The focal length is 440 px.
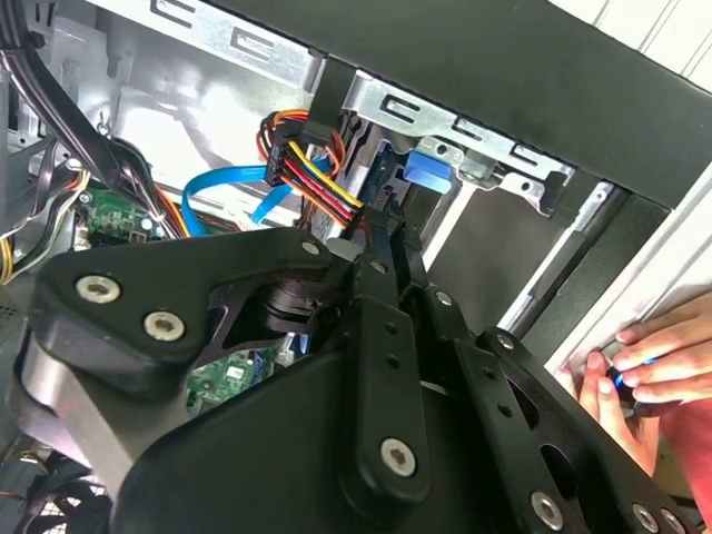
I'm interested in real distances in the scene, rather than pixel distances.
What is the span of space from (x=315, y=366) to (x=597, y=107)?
11.9 centimetres

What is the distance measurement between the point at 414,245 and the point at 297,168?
0.166 feet

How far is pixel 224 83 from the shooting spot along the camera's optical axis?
288mm

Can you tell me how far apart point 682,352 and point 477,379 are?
37.8 cm

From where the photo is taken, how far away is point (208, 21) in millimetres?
121

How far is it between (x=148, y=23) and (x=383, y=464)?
127 millimetres

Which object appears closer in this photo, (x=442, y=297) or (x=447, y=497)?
(x=447, y=497)

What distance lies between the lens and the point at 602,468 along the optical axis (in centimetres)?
9.0

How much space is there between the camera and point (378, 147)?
0.166 m

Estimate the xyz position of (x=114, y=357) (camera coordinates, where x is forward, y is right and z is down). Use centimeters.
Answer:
(6.7, -3.7, 1.4)

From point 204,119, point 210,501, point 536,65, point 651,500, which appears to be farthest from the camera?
point 204,119

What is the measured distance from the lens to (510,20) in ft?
0.401

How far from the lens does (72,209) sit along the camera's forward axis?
304mm

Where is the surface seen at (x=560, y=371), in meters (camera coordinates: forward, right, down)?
(0.433, 0.203, 0.106)

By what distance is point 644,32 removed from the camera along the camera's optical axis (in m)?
0.290

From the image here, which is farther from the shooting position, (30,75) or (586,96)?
(30,75)

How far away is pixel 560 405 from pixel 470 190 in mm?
88

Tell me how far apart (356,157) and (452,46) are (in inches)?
2.70

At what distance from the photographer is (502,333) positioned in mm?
128

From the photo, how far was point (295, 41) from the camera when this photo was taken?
0.406 ft

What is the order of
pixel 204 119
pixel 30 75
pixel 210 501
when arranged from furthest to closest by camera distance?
pixel 204 119 > pixel 30 75 > pixel 210 501

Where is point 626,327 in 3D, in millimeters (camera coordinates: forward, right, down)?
(420, 262, 61)

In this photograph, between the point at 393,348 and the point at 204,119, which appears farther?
the point at 204,119
